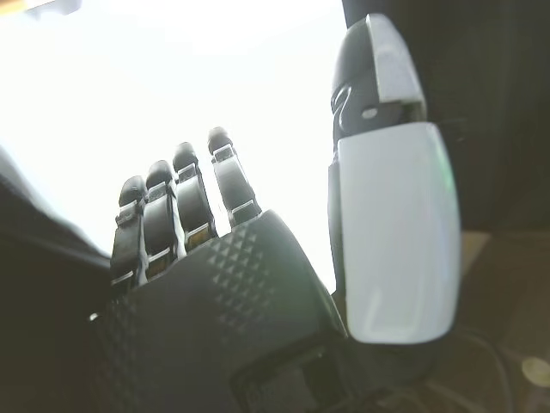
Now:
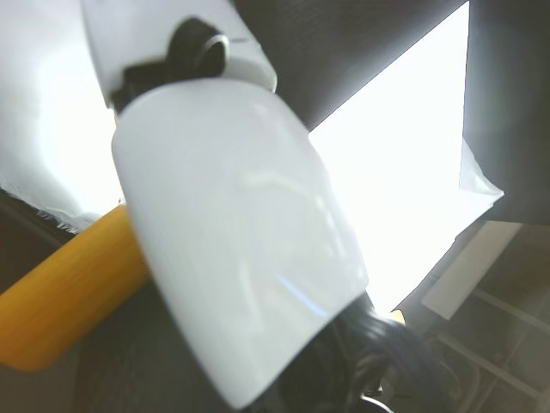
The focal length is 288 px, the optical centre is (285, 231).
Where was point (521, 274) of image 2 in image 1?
[480, 301]
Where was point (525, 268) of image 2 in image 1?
[484, 295]
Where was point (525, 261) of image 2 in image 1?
[483, 290]
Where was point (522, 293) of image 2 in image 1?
[483, 321]
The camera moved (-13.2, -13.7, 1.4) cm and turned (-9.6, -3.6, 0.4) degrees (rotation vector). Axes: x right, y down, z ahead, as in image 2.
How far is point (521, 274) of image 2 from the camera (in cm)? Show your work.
In image 1: (480, 301)
Lens distortion: too large to triangulate
Estimated depth ≈ 194.4 cm
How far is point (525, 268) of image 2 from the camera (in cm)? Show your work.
In image 1: (484, 295)
Lens distortion: too large to triangulate
Estimated depth ≈ 194.7 cm
